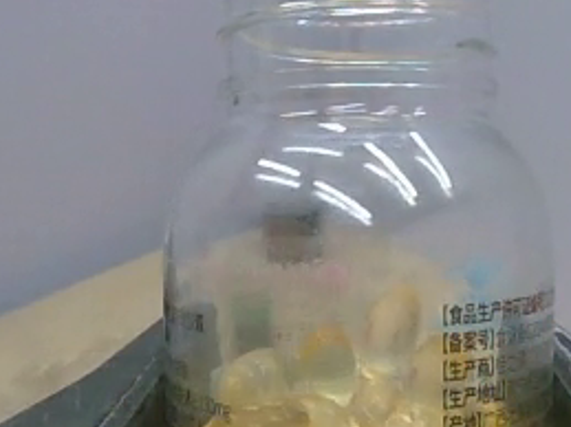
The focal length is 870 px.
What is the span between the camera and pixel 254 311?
10.1 centimetres

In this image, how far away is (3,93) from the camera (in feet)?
2.819

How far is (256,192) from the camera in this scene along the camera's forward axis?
0.337 ft

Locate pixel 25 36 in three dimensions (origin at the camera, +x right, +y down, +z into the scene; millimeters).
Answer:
(-246, -169, 853)

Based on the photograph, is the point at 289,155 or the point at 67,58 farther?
the point at 67,58

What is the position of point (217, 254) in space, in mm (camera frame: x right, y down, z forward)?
(-8, 5, 104)

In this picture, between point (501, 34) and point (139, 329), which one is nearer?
point (501, 34)

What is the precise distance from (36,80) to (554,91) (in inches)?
19.54

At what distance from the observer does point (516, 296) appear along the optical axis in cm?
10.2

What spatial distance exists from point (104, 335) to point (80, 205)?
0.525 ft

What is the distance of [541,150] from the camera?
30.76 inches

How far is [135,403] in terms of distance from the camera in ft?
0.330

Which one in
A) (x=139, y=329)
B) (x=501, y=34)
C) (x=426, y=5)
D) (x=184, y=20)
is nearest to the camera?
(x=426, y=5)

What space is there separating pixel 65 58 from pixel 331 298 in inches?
32.85

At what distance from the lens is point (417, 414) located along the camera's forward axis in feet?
0.314

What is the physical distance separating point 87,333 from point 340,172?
0.813 meters

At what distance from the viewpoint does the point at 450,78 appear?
0.339ft

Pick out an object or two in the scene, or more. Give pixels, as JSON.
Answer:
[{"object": "clear uncapped bottle", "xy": [360, 386]}]
